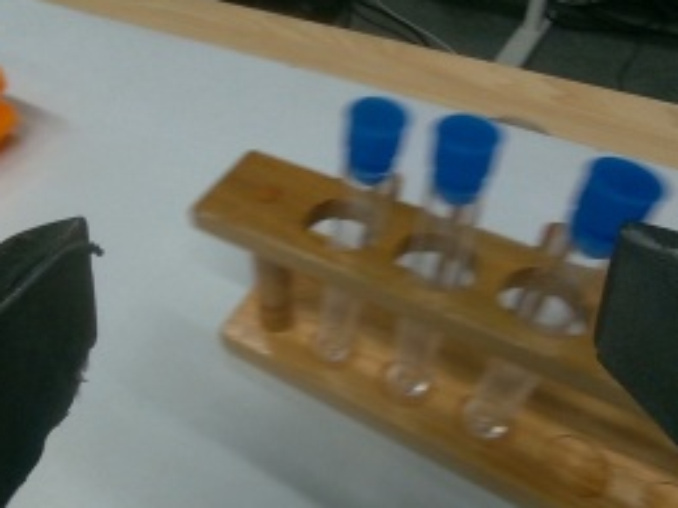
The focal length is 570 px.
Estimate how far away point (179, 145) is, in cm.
34.4
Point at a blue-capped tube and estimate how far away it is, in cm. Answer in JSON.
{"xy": [378, 116], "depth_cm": 14.3}
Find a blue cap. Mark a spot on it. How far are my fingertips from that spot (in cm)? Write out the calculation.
Where the fingertips would meet: at (331, 257), depth ≈ 11.2 cm
Blue cap: at (621, 195), depth ≈ 11.9 cm
Forward = object depth − fingertip depth = 11.9 − 11.2 = 0.7 cm
Right of the fingertips ≈ 6.2 cm
Down from the fingertips ≈ -1.3 cm
Straight-line distance = √(forward² + right² + down²) = √(0.7² + 6.2² + (-1.3)²) = 6.4 cm
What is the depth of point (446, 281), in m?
0.155
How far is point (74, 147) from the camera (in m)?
0.348
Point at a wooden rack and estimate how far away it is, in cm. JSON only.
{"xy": [587, 462], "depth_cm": 18.6}
